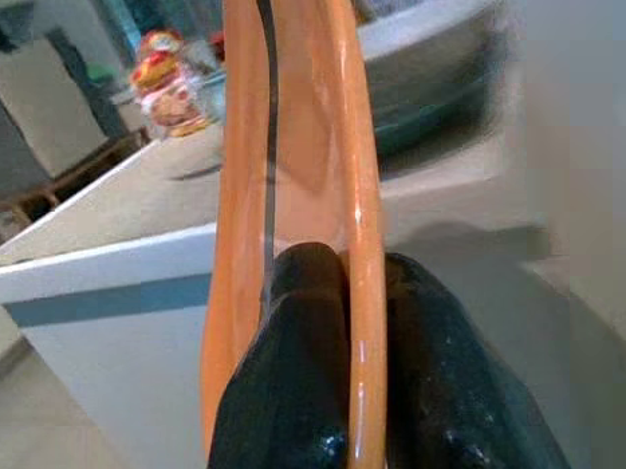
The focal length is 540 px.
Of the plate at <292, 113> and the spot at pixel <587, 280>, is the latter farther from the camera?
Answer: Yes.
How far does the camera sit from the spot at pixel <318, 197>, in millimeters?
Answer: 130 mm.
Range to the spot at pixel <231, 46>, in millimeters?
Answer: 205 mm.
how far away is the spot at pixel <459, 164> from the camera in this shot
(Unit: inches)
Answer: 10.7 in.
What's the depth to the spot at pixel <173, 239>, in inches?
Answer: 14.2 in.
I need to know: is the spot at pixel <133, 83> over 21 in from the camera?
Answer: Yes.
